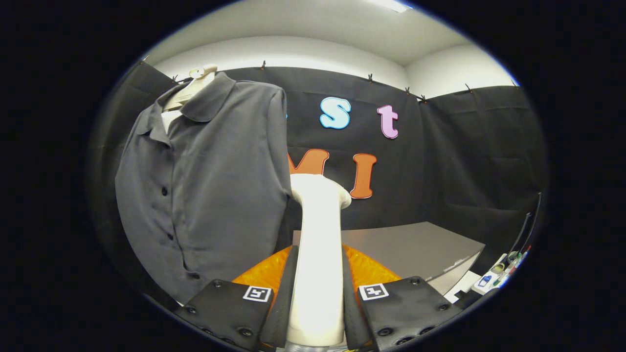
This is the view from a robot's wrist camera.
* **the grey table @ [415, 245] depth:** 37 centimeters
* **the grey table @ [415, 245] → the white garment steamer @ [318, 245] length:** 42 centimeters
* **greater camera distance (the white garment steamer @ [318, 245], point [263, 146]):** point [263, 146]
* **point [373, 205] behind the grey shirt @ [206, 186] (depth):** 80 centimeters
* **the grey shirt @ [206, 186] to point [221, 161] dist:** 5 centimeters
* **distance point [263, 146] to point [245, 116]:** 7 centimeters
